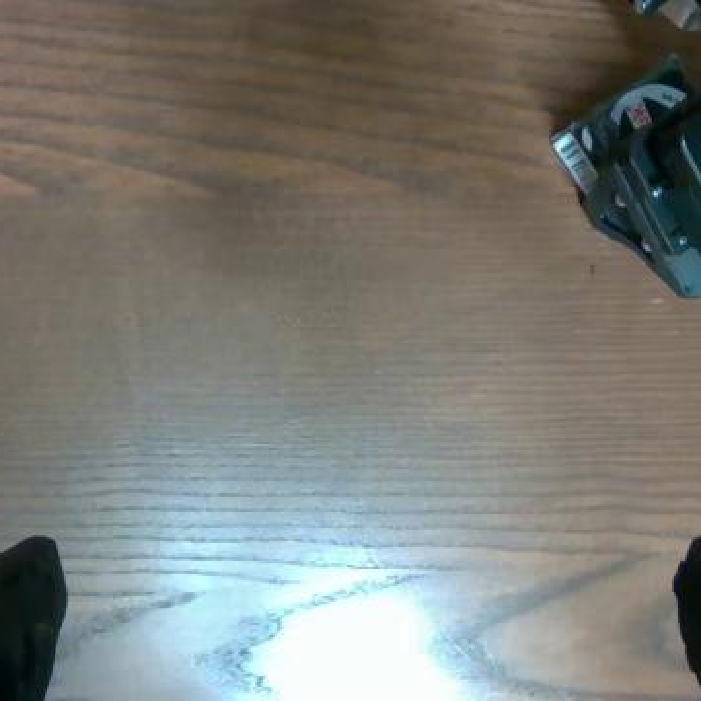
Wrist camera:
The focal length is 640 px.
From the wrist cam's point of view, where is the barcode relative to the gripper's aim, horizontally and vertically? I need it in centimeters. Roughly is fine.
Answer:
Right 9 centimetres and up 3 centimetres
